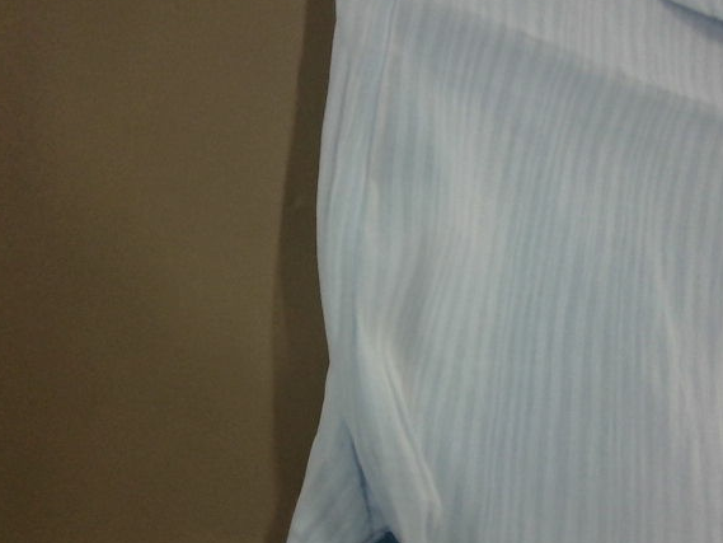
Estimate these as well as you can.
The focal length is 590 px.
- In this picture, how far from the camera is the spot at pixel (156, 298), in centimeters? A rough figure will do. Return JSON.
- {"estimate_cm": 16}
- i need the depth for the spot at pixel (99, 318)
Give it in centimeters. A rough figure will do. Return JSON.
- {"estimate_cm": 16}
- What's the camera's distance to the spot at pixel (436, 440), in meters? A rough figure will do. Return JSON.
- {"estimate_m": 0.16}
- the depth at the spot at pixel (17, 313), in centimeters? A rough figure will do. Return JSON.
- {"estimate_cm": 16}
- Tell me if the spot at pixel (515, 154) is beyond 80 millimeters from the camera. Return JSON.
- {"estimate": true}
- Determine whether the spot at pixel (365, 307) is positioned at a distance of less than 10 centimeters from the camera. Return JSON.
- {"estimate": false}
